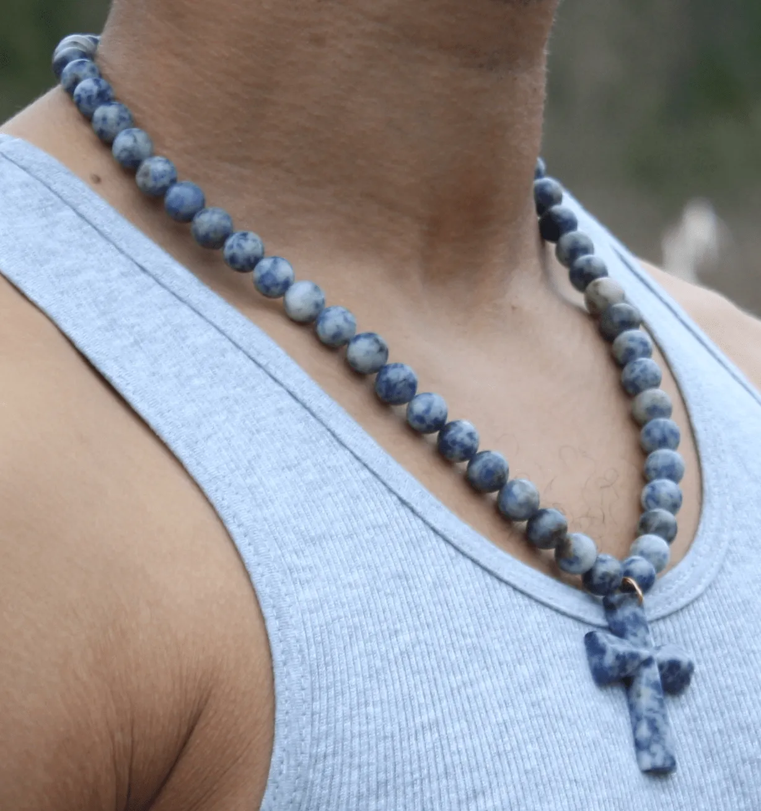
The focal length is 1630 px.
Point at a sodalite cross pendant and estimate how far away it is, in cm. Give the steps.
Pixel: (639, 676)
Edge pixels: (615, 594), (668, 771)
Apparent size = √((668 - 615)² + (771 - 594)²) = 185 px
Real size ≈ 4.3 cm
Depth = focal length × real size / apparent size = 1630 × 4.3 / 185 = 37.9 cm
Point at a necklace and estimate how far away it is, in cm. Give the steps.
Pixel: (461, 437)
Edge pixels: (75, 34), (688, 658)
Apparent size = √((688 - 75)² + (658 - 34)²) = 875 px
Real size ≈ 22.3 cm
Depth = focal length × real size / apparent size = 1630 × 22.3 / 875 = 41.5 cm
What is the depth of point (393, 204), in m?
0.441
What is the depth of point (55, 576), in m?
0.342
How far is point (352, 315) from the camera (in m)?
0.428
